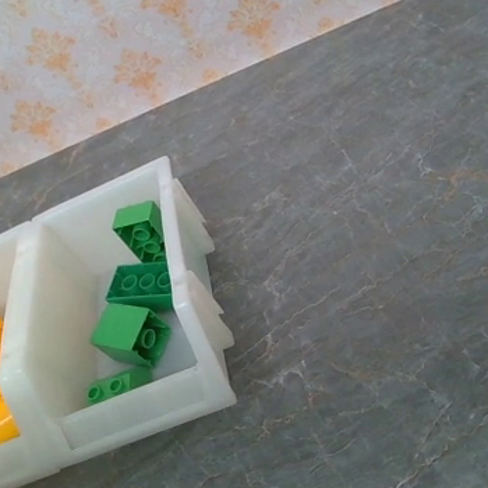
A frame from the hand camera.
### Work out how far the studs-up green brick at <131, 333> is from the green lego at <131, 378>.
Approximately 0.029 meters.

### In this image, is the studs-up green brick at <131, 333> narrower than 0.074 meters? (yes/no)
Yes.

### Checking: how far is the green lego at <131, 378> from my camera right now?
Approximately 0.354 meters.

